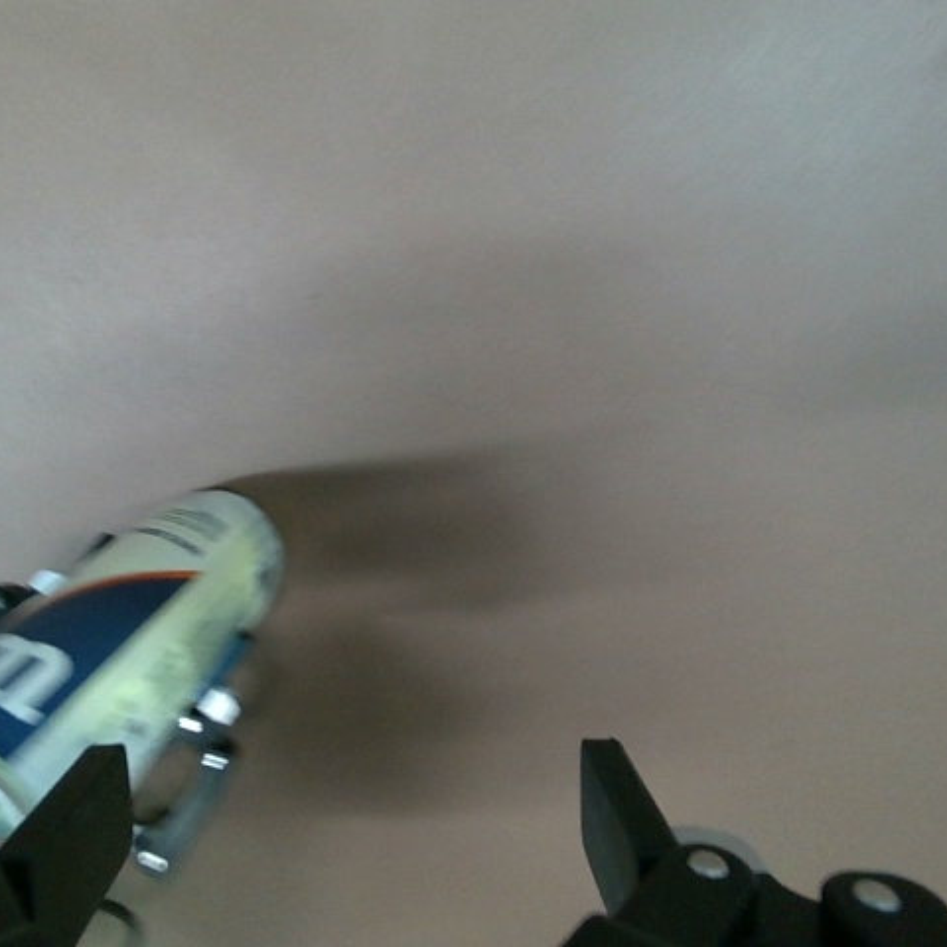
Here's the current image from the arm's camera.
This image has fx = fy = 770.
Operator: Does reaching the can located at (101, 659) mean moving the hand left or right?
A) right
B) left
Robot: B)
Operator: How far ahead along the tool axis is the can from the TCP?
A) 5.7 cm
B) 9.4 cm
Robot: B)
